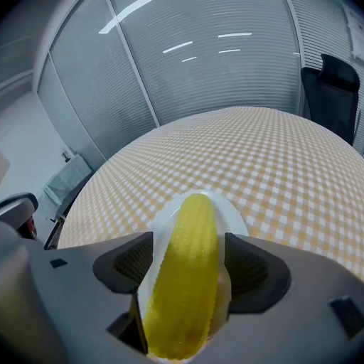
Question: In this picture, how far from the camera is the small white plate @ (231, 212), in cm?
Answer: Roughly 12 cm.

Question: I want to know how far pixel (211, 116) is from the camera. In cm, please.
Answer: That's 49 cm.

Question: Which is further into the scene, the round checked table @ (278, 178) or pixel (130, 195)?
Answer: Looks like pixel (130, 195).

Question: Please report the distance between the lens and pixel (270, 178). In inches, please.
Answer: About 6 in from the camera.

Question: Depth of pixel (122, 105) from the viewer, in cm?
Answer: I'd estimate 75 cm.

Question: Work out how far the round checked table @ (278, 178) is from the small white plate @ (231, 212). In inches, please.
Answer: It's about 4 in.

